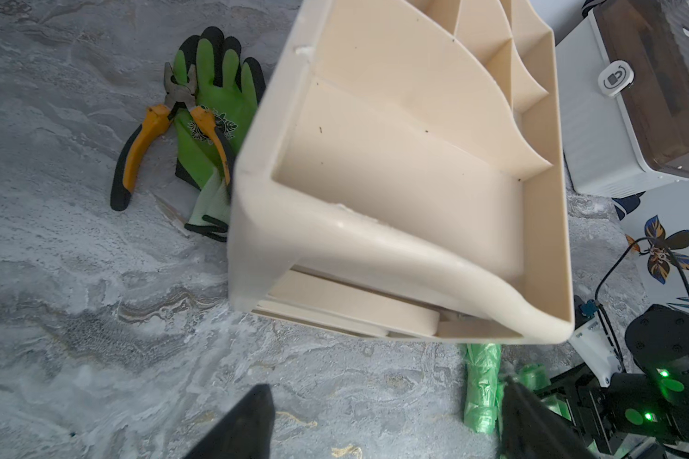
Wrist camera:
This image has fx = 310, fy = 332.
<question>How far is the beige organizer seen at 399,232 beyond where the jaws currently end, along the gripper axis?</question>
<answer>16 mm</answer>
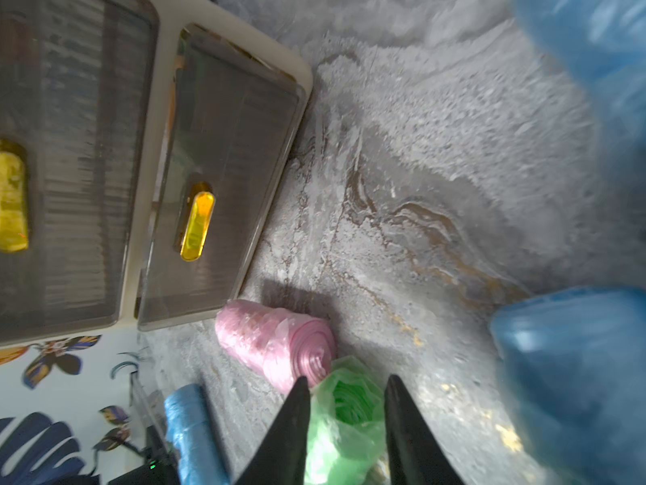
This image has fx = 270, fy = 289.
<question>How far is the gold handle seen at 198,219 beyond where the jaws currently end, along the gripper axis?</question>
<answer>88 mm</answer>
